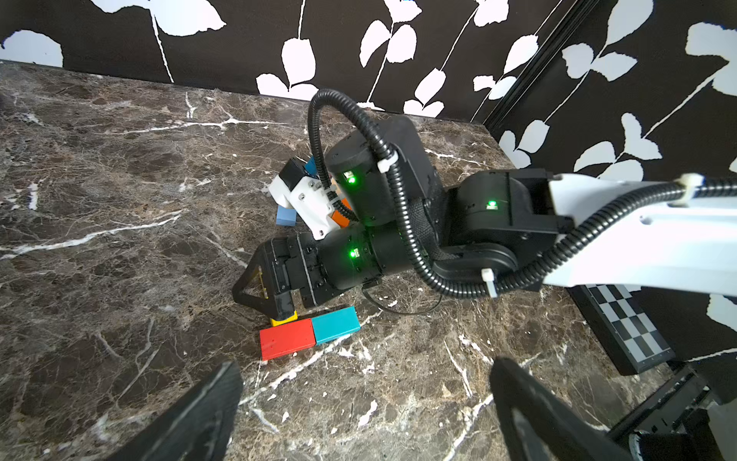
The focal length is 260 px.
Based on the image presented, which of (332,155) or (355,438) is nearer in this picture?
(332,155)

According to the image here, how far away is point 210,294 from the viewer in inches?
12.23

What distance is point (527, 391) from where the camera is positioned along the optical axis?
75 millimetres

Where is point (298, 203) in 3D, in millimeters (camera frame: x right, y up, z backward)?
(-68, 20, -276)

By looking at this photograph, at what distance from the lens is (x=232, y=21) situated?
47.2 centimetres

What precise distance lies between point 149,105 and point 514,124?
3.128 feet

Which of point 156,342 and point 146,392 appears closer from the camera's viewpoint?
point 146,392

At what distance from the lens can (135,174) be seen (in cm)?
36.2

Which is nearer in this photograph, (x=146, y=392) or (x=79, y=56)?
(x=146, y=392)

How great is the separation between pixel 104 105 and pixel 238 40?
9.71 inches

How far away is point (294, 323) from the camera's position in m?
0.31

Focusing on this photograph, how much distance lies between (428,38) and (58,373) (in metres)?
0.79

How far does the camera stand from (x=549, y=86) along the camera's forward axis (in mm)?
743

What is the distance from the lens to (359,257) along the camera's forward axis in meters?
0.23

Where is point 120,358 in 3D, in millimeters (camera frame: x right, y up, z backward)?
(-238, -124, -253)

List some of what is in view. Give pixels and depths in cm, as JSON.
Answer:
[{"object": "red brick", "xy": [287, 338], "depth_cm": 29.8}, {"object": "teal brick", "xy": [336, 324], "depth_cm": 32.6}]

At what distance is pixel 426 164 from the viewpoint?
0.19 meters

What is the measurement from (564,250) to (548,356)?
391mm
